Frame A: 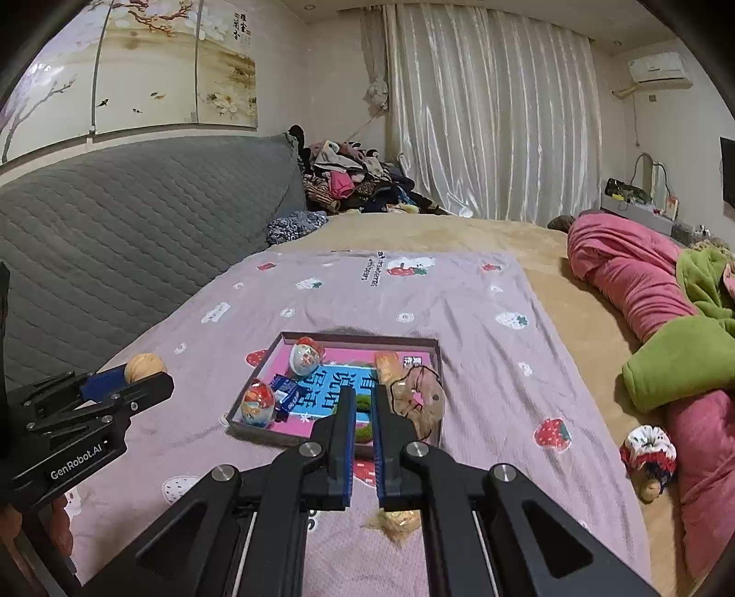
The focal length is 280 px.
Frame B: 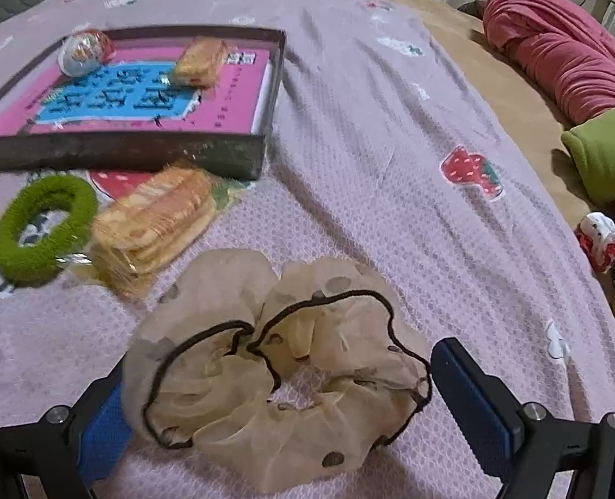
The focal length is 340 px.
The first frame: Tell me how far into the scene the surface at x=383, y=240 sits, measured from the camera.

1132 mm

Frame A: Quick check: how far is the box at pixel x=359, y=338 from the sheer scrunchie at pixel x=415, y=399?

193 mm

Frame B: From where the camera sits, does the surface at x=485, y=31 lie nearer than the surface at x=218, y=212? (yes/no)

no

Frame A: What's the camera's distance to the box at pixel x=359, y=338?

528 mm

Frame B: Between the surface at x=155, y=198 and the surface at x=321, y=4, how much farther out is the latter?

359 mm

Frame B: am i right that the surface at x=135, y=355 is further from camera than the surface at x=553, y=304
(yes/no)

no

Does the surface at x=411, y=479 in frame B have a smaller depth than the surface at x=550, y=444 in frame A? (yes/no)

yes

